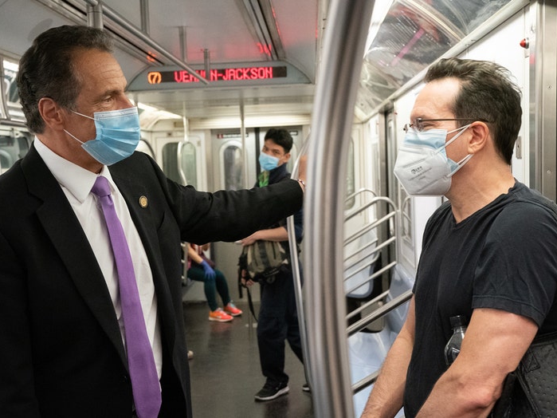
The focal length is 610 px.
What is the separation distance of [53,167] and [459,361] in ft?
3.76

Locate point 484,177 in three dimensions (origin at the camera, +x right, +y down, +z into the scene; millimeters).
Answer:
(527, -81, 1579)

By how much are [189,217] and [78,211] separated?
1.50 ft

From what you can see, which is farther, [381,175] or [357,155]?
[357,155]

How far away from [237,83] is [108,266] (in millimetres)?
4867

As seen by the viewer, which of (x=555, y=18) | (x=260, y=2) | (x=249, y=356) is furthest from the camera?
(x=249, y=356)

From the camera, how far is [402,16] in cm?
370

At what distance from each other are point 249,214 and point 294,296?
107 inches

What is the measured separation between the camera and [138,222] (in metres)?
1.73

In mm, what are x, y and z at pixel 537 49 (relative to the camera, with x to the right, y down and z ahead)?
(946, -585, 2267)

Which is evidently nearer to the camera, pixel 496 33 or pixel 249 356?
pixel 496 33

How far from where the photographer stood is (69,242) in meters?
1.53

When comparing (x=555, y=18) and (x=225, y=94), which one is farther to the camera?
(x=225, y=94)

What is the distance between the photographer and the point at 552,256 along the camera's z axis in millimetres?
1318

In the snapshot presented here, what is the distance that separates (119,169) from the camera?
1.86 meters

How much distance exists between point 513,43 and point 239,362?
418cm

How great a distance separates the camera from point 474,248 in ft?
4.71

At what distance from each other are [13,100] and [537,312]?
5.25 m

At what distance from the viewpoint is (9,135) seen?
5523 mm

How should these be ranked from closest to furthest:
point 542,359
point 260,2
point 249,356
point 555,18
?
point 542,359 < point 555,18 < point 260,2 < point 249,356

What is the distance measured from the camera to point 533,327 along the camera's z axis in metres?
1.29

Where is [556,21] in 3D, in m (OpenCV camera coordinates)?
(0.99, -0.67, 2.22)

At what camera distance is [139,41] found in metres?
4.91
